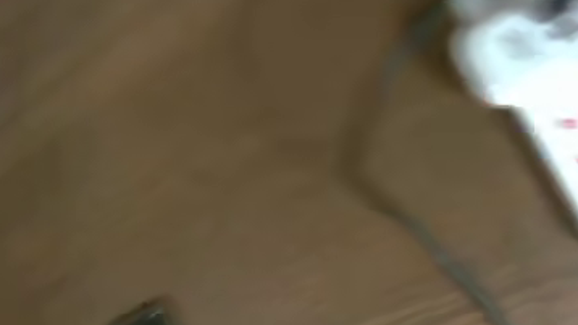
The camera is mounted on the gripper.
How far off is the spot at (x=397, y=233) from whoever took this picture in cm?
36.0 cm
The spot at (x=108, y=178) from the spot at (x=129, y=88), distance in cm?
7.7 cm
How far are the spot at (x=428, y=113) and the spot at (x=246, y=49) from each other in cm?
13.7 cm
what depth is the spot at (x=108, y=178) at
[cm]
42.1 cm
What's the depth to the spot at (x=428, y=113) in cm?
35.8 cm
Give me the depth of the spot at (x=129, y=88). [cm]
41.8 cm
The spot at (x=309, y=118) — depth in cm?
37.9 cm
